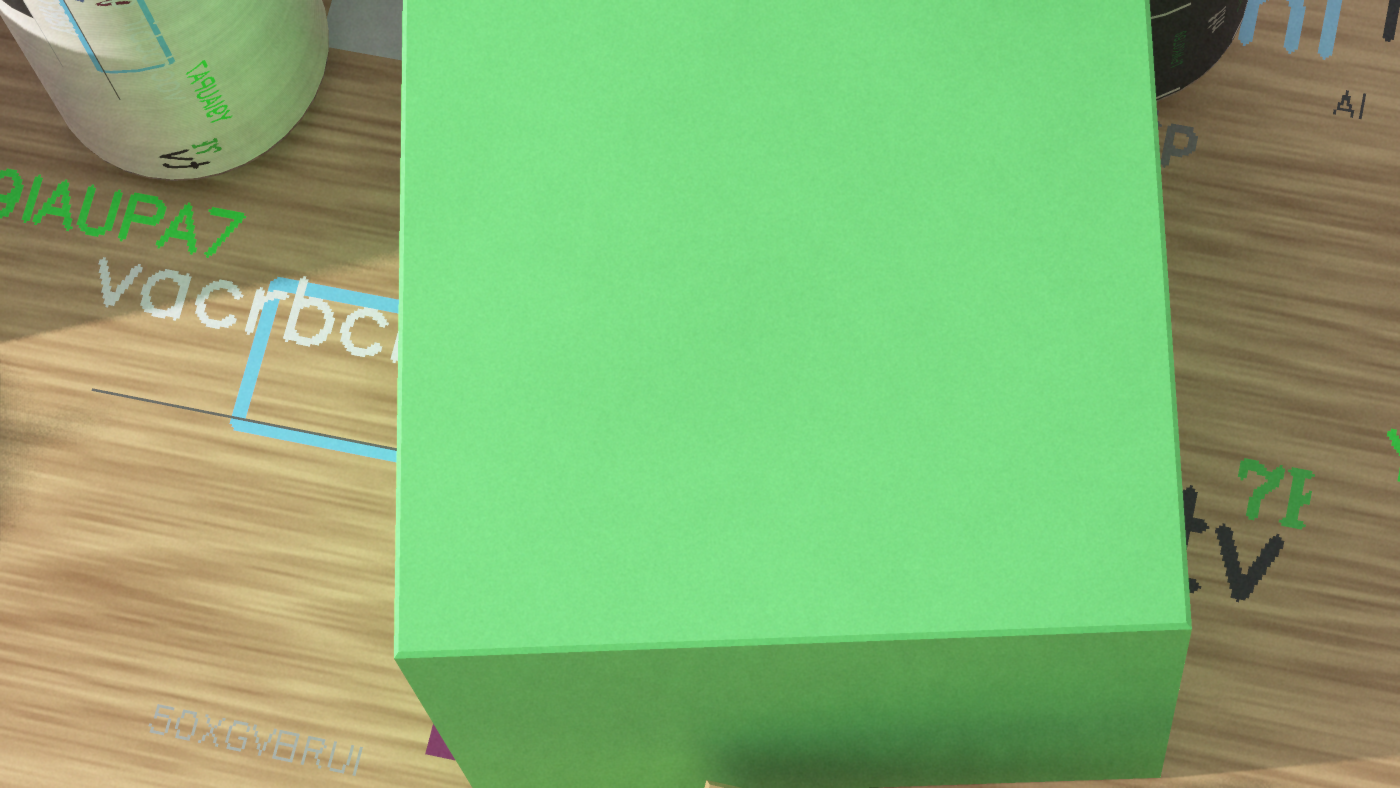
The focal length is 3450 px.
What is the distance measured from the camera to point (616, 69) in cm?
53.6

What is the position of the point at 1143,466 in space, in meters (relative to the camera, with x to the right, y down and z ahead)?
(0.065, 0.011, 0.507)

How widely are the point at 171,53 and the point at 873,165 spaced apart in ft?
0.438

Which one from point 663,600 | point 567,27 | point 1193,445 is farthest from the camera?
point 1193,445

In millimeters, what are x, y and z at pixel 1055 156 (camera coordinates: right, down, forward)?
(54, -36, 525)

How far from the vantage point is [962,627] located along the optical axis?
501 millimetres

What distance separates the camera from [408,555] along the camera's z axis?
0.511m

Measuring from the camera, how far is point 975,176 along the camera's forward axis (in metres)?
0.525

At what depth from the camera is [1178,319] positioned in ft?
2.019

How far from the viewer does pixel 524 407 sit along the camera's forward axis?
518mm

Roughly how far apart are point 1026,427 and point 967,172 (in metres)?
0.042

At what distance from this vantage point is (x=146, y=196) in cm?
63.9

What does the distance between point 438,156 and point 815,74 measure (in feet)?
0.196

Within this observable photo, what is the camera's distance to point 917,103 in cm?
53.0

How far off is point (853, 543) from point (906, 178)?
59 mm

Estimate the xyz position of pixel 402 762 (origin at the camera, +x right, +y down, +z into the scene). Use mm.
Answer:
(-52, 64, 599)

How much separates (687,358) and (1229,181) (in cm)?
14.7

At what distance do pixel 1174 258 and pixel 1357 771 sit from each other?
9.8cm

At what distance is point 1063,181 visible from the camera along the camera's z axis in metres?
0.523

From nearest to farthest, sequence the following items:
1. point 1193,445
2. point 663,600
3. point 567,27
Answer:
1. point 663,600
2. point 567,27
3. point 1193,445

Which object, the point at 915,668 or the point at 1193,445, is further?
the point at 1193,445
